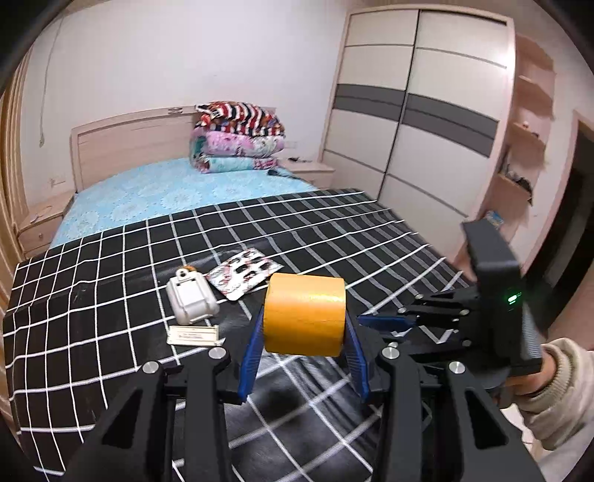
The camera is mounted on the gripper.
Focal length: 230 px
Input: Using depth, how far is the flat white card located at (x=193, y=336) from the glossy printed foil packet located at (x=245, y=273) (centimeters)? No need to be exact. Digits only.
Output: 11
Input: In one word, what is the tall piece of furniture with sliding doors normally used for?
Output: Storage
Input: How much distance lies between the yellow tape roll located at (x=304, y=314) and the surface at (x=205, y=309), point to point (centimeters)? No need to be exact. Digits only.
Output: 17
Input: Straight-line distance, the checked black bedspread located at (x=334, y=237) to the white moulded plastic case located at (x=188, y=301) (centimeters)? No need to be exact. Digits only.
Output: 28
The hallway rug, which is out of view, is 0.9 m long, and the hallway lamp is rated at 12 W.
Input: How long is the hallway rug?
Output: 0.9 m
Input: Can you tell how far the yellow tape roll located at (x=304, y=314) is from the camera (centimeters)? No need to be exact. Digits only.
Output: 11
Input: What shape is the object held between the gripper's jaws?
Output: It is shaped like a short cylinder.
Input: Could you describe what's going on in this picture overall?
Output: A black gripper with blue pads is holding a yellow-orange cylinder above a black surface with a white grid pattern, where a few small items are lying. Behind it is a bedroom with a bed, folded bedding and a large wardrobe. Someone's hand and sleeve can be seen on the right.
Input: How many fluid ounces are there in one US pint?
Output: There are 16 US fluid ounces in one US pint.
